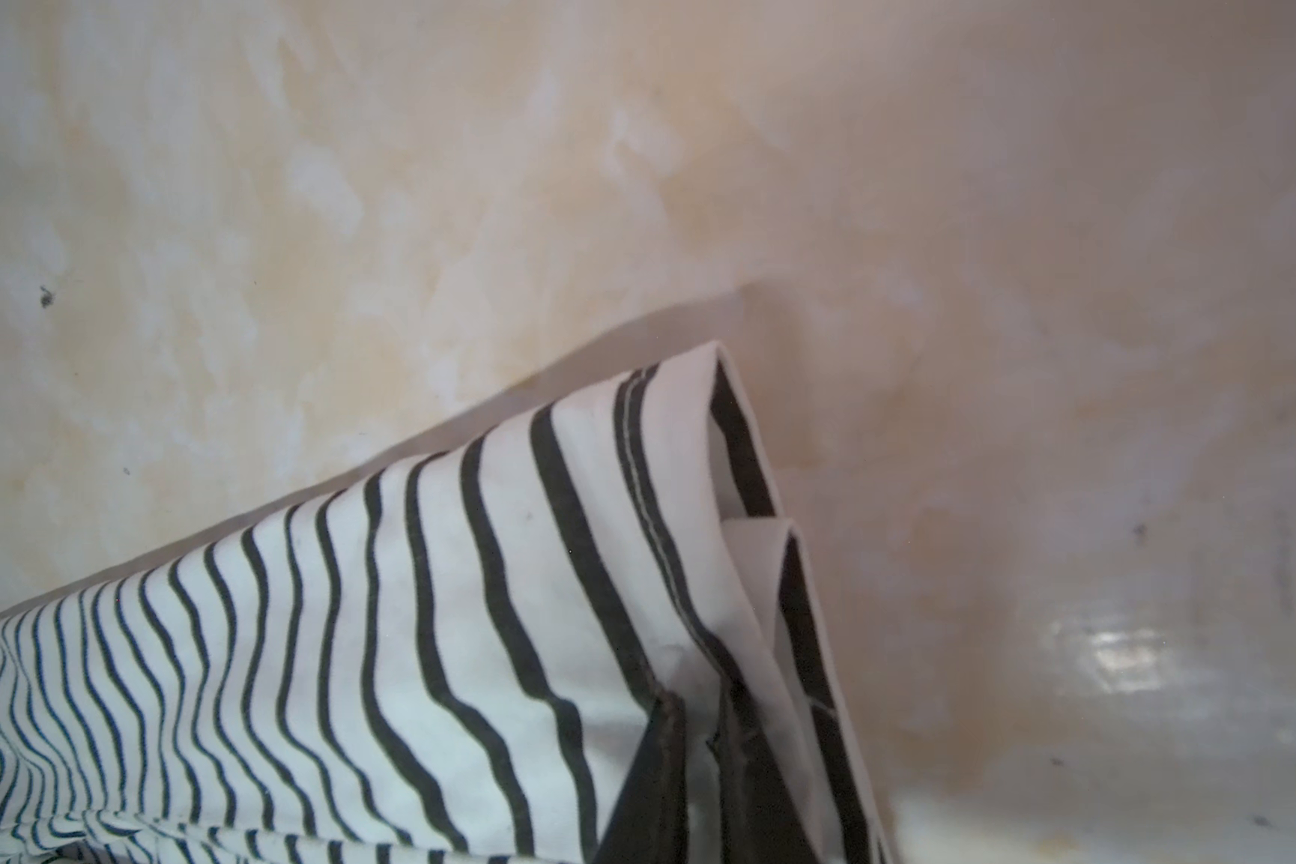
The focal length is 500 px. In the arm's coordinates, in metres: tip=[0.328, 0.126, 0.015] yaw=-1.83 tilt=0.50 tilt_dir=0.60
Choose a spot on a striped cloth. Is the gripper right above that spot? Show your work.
Striped cloth: at (347, 707)
Spot straight below the gripper: (706, 694)
Error right in the image ≈ -0.096 m
Error up in the image ≈ -0.021 m
Image right, in the arm's axes = (cos(yaw), sin(yaw)) = (cos(-1.83), sin(-1.83)) = (-0.256, -0.967)
Image up, in the arm's axes = (-sin(yaw), cos(yaw)) = (0.967, -0.256)
Move = error right · image right + error up · image up = -0.096 · (-0.256, -0.967) + (-0.021) · (0.967, -0.256) = (0.004, 0.098) m
New position = tip + move = (0.328, 0.126) + (0.004, 0.098) = (0.332, 0.224) m
Length of the move = √(0.004² + 0.098²) = 0.098 m
Lined up (within 0.02 m)? 0.098 ≥ 0.02, so no
